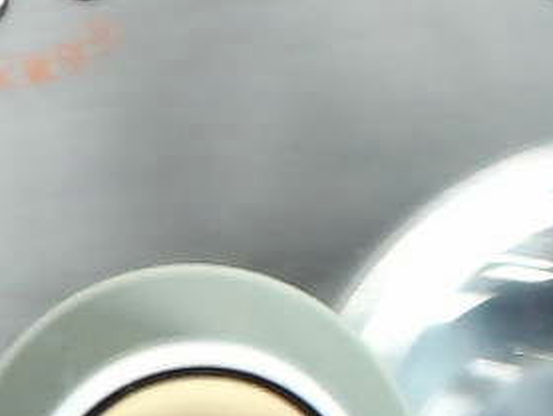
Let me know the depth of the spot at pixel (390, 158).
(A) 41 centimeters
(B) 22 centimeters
(A) 41 centimeters
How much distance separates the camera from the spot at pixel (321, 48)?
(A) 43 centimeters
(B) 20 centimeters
(A) 43 centimeters
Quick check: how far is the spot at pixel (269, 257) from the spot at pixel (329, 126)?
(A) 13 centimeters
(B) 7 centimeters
(B) 7 centimeters
